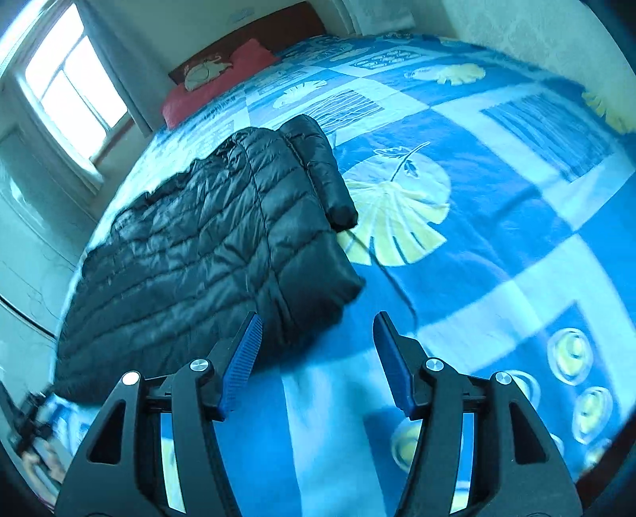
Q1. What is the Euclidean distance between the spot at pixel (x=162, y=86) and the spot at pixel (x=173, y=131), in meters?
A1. Approximately 0.681 m.

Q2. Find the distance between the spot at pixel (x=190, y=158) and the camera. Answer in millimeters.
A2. Approximately 505 mm.

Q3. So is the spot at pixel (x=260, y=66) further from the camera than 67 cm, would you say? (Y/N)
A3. Y.

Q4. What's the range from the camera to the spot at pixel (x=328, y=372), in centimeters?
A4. Approximately 13.1 cm.

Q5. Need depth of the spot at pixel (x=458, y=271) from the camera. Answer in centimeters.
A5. Approximately 13.8 cm.

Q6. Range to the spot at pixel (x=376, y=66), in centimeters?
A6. Approximately 41.0 cm.

